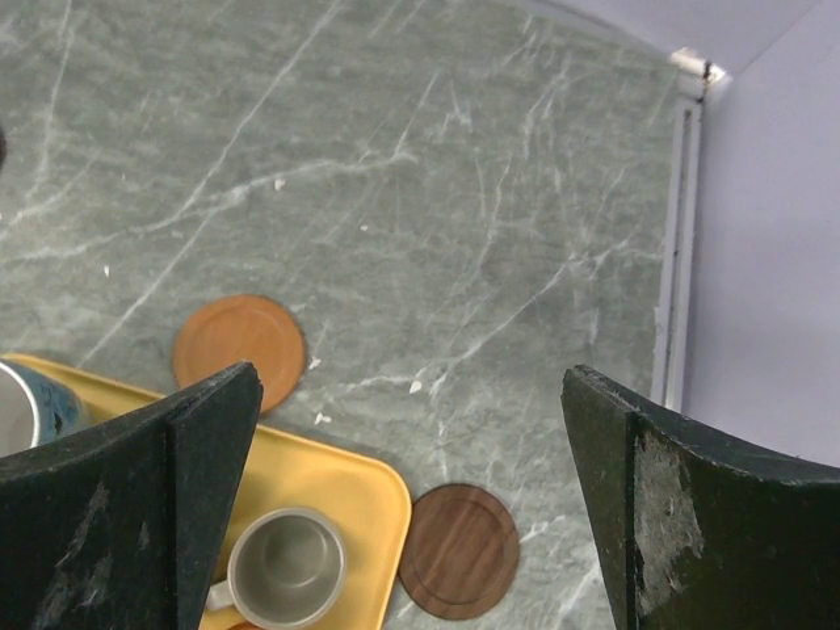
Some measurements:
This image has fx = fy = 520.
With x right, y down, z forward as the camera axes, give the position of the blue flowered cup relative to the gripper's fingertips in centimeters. -18.8, 3.2, 10.2
